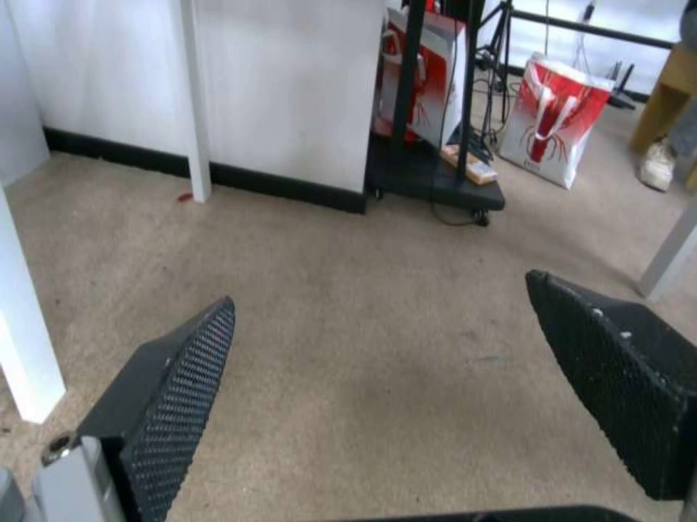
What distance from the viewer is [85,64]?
34.90 inches

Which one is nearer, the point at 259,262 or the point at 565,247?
the point at 259,262

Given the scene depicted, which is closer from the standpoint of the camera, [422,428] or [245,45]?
[422,428]

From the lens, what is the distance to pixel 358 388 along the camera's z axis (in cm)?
62.1

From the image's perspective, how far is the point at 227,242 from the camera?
84.1cm

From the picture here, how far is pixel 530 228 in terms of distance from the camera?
3.648 ft

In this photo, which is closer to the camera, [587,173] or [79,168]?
[79,168]

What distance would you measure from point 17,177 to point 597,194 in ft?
6.25

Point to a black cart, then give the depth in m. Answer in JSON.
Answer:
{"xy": [435, 180], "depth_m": 1.052}

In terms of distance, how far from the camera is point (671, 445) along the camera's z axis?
0.07 m

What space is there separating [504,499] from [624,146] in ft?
6.59

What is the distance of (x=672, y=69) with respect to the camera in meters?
1.67

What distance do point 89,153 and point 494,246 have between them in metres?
1.18

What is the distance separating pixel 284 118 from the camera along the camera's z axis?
2.986 ft

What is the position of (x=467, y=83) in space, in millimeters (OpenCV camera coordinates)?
(323, -384, 962)

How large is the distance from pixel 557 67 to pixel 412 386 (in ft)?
3.88

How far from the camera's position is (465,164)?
106.2 centimetres

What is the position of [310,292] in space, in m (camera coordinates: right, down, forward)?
(-0.087, 0.038, 0.765)
